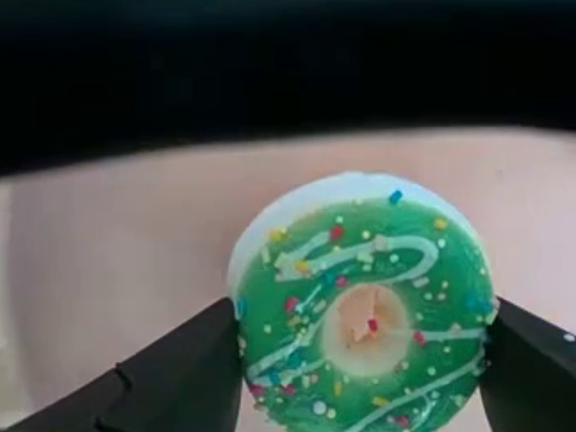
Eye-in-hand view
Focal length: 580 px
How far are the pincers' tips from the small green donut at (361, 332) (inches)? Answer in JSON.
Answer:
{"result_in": 0.4}
